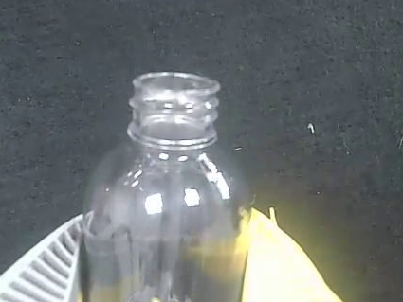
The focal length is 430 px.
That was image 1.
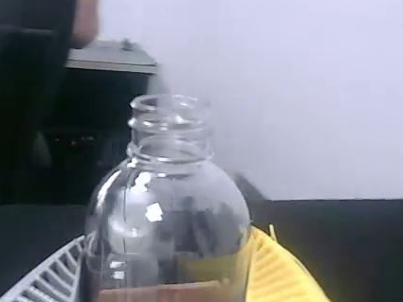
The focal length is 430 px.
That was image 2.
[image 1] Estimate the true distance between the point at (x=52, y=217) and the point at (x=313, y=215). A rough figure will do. 5 inches
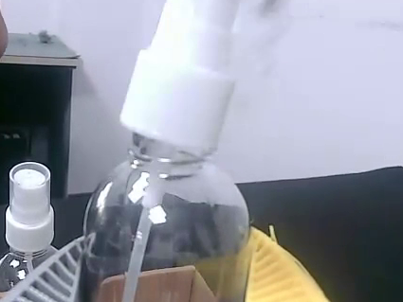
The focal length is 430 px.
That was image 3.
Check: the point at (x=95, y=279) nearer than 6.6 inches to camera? Yes
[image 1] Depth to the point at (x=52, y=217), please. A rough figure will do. 9 inches
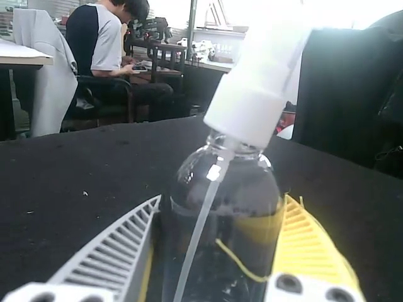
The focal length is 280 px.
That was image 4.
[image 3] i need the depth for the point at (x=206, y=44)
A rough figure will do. 4 inches
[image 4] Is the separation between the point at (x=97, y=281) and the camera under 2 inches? No
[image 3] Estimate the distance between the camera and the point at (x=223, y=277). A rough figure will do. 4 inches
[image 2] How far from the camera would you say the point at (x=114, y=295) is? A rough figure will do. 4 inches
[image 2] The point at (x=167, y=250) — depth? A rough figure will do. 4 inches
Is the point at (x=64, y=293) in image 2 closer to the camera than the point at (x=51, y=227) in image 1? Yes
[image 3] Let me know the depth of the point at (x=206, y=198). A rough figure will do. 4 inches
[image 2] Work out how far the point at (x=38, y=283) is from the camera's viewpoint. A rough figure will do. 4 inches
